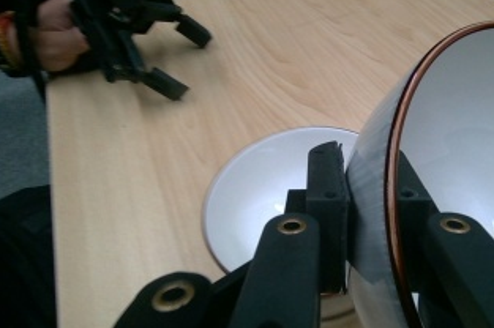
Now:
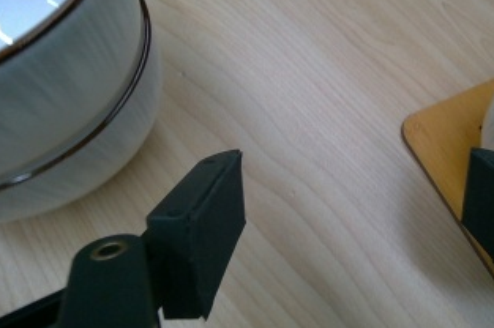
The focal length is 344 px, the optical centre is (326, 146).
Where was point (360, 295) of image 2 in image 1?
out of view
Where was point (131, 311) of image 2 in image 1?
on the gripper
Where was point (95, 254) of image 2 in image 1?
on the gripper
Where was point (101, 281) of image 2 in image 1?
on the gripper
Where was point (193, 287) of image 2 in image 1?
on the gripper
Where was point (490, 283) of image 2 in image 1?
out of view
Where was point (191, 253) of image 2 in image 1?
on the gripper
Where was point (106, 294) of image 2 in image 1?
on the gripper
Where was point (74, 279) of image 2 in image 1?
on the gripper
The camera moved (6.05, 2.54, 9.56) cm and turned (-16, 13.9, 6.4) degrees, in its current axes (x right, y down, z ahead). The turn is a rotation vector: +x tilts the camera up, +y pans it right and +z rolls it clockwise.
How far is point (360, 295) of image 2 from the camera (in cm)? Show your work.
Same point in image 1: out of view, so can't triangulate
Depth by eye: about 16.0 cm
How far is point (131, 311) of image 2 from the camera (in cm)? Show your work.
Same point in image 1: it moves with the camera, so can't triangulate
Depth by eye: about 4.9 cm
